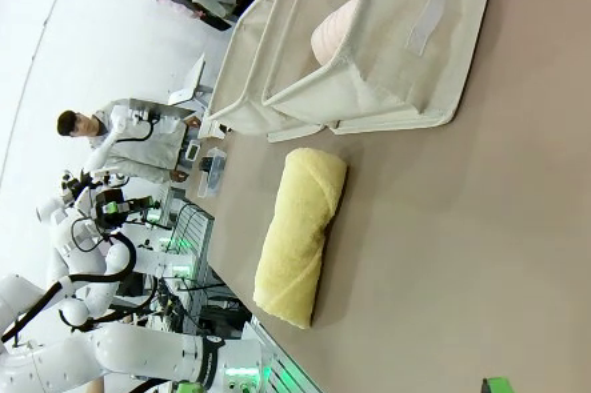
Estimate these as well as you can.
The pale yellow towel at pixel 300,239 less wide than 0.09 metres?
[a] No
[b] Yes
[b] Yes
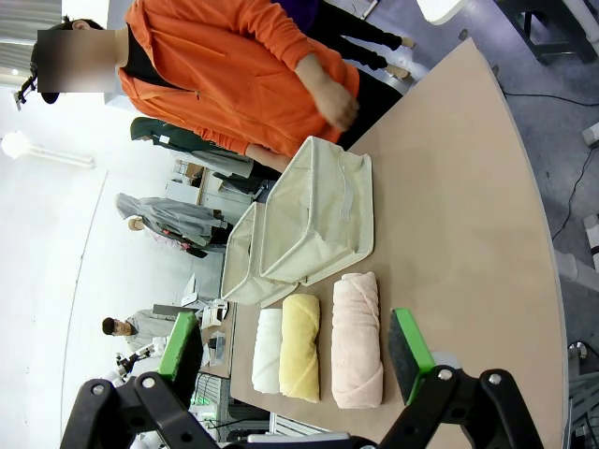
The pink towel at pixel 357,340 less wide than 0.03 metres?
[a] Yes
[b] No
[b] No
